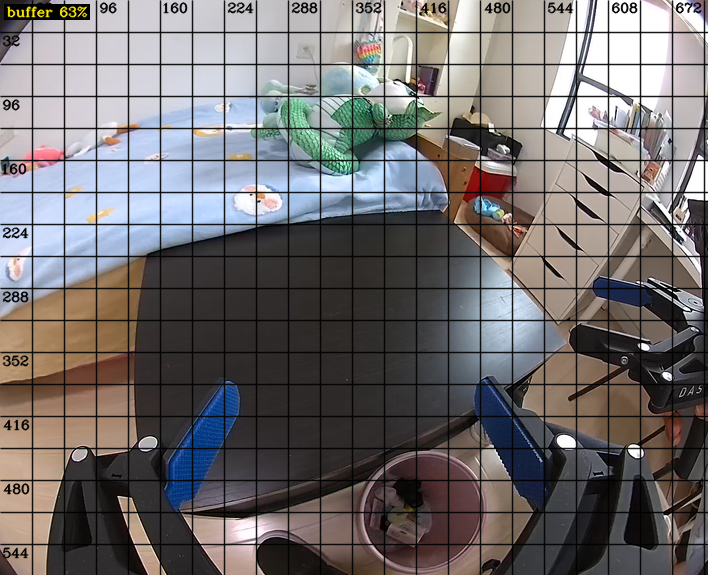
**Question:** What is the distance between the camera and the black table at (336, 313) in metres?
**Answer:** 0.352

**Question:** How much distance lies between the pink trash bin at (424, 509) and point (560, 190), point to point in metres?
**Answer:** 1.125

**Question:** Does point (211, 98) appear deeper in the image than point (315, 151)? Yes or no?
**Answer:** yes

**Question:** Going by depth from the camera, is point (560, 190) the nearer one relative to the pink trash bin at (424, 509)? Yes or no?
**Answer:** no

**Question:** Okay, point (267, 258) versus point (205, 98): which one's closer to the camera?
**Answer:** point (267, 258)

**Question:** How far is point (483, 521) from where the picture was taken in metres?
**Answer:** 0.301

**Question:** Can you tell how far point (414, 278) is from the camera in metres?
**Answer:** 0.423

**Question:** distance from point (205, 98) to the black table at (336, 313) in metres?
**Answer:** 1.388

